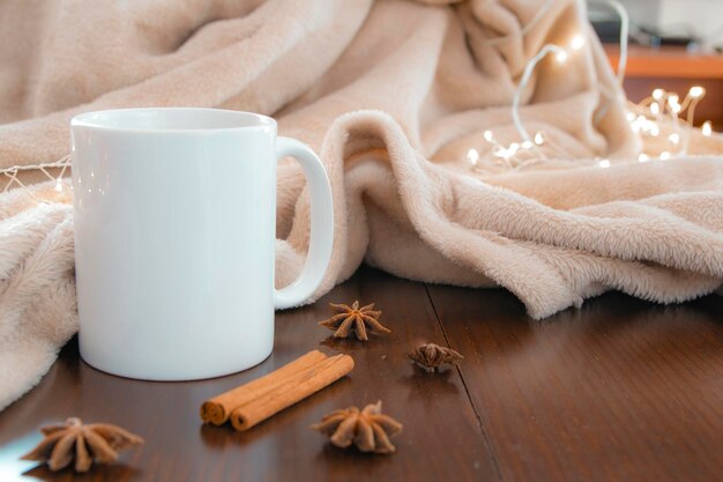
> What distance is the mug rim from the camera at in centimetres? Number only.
57.0
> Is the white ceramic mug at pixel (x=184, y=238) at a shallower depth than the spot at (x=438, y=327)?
Yes
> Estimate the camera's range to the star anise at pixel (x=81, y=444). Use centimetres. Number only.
47.3
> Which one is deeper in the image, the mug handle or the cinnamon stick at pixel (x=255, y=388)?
mug handle
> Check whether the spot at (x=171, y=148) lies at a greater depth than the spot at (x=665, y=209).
No
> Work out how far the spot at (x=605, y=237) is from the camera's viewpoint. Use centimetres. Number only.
65.5
